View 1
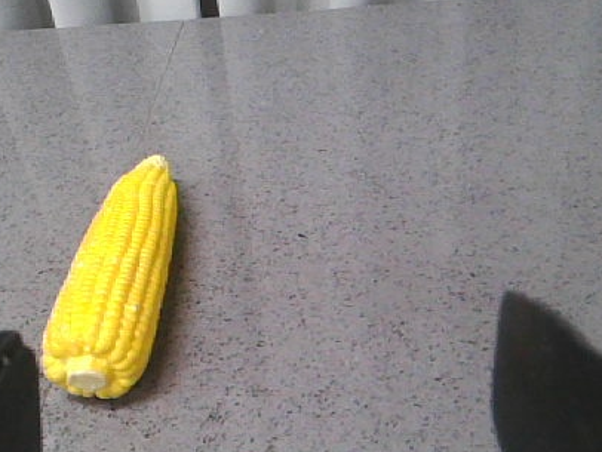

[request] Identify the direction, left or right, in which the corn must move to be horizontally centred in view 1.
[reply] Right.
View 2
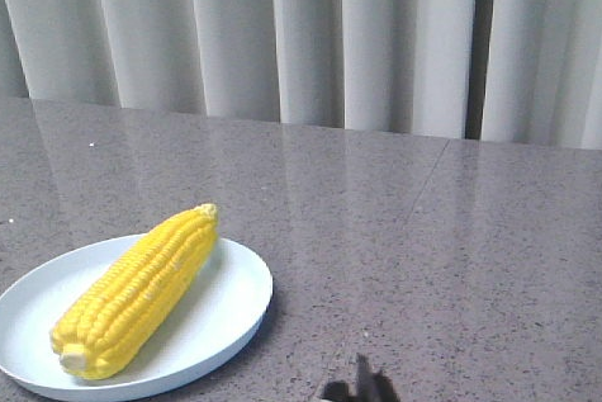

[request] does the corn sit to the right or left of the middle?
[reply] Left.
